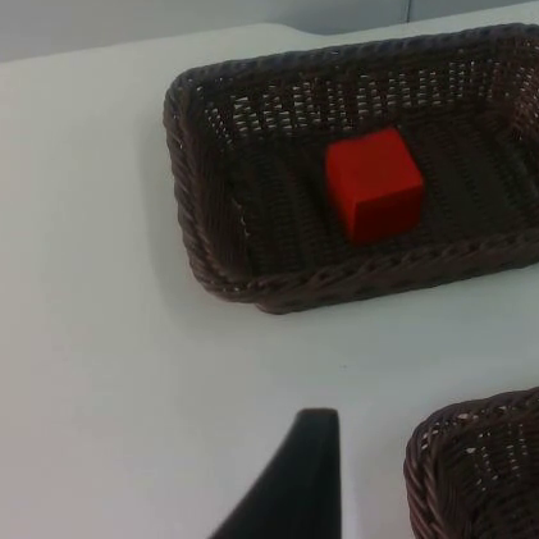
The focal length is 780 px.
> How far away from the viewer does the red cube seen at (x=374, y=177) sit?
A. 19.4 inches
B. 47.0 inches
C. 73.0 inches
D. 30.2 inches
A
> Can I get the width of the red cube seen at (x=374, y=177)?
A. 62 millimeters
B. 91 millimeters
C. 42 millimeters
A
